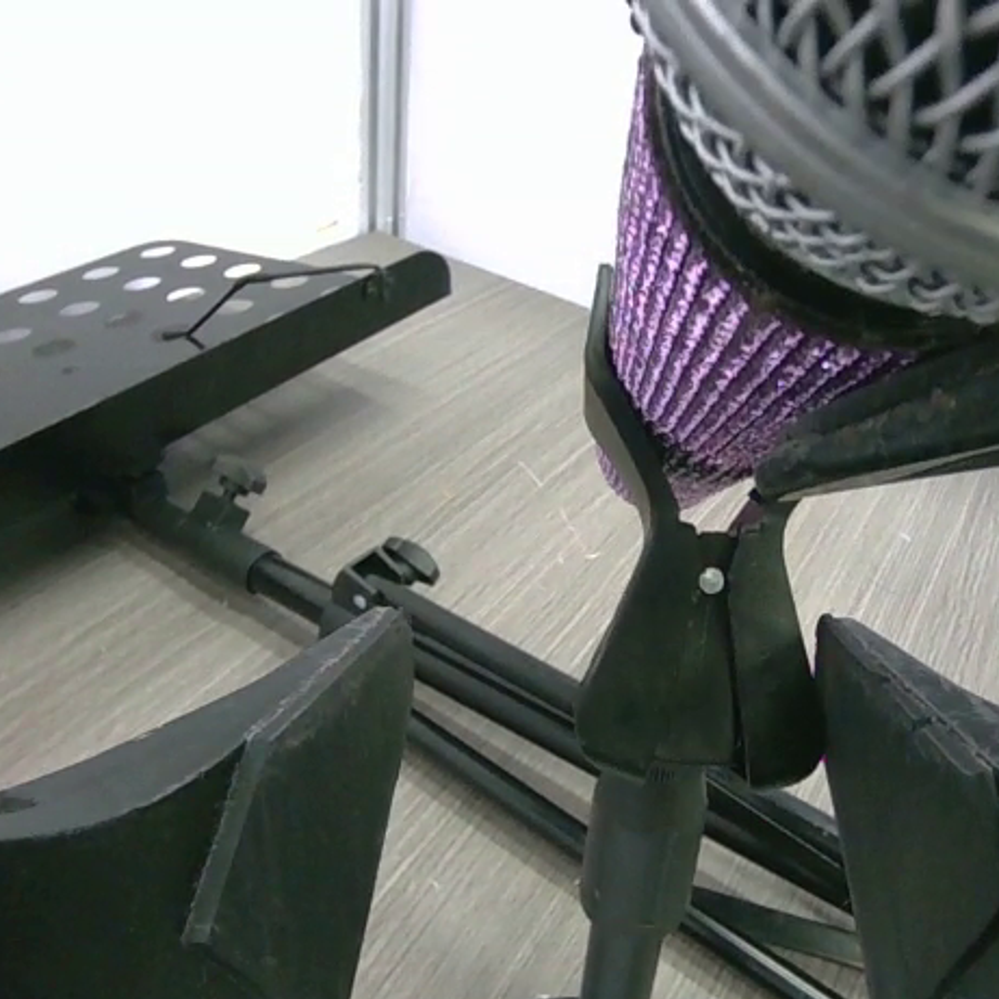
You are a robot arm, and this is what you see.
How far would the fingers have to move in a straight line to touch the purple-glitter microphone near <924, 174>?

10.8 cm

